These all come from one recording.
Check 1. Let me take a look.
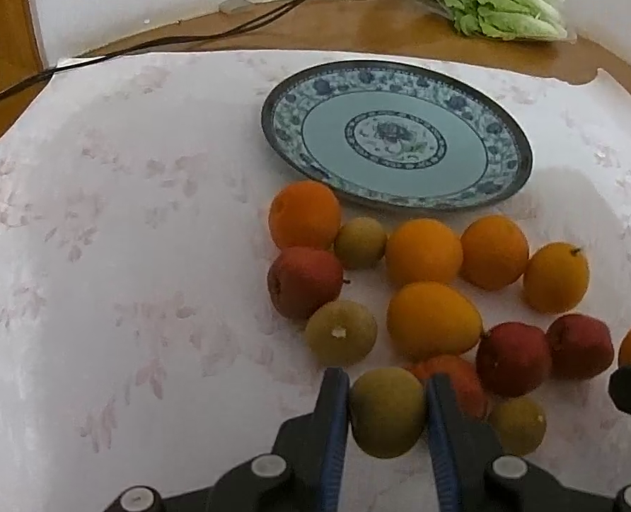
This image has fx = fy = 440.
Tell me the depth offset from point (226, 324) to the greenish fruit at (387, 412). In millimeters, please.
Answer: -79 mm
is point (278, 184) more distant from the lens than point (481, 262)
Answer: yes
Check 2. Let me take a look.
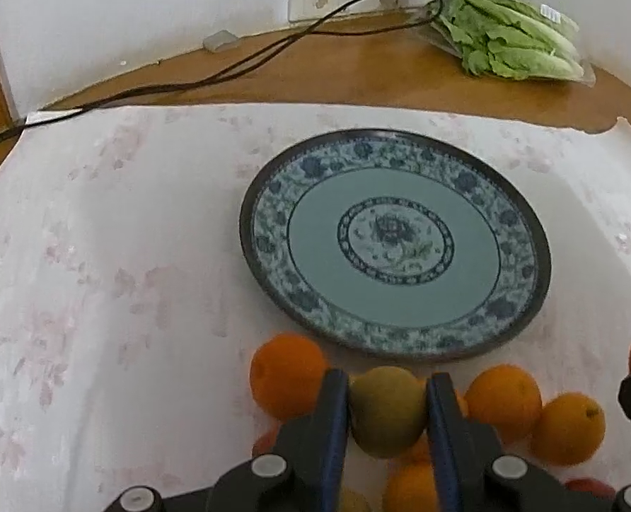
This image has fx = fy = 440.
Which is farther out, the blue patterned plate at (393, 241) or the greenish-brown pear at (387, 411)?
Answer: the blue patterned plate
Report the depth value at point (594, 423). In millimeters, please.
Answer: 142 mm
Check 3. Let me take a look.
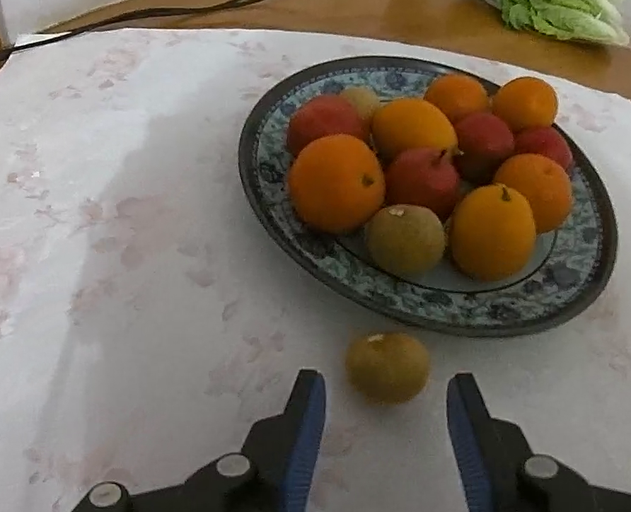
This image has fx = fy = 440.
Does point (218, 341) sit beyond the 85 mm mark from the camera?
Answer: yes
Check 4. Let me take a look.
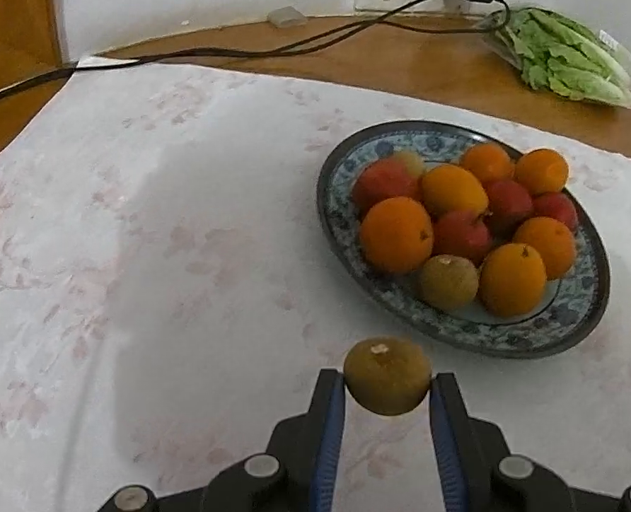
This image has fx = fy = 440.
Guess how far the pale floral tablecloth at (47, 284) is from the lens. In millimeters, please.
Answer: 184 mm
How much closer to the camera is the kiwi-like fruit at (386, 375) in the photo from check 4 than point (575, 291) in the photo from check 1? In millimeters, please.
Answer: 62 mm
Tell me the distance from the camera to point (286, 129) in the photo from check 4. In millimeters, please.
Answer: 286 mm
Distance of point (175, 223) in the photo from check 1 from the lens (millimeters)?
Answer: 219 mm
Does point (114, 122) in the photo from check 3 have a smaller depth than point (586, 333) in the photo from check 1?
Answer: no
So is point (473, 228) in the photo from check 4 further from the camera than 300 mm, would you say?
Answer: no
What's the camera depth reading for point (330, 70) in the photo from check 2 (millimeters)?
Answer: 403 mm
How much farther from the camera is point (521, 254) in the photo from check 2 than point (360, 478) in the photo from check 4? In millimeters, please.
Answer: 84 mm
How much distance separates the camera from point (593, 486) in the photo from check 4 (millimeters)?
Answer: 148 mm
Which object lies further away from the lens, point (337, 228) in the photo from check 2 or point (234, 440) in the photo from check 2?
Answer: point (337, 228) in the photo from check 2
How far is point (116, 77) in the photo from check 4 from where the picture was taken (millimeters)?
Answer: 314 mm
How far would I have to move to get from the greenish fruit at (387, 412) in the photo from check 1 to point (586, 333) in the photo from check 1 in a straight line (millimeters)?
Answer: 106 mm
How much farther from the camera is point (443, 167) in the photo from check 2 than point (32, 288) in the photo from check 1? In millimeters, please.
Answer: 93 mm
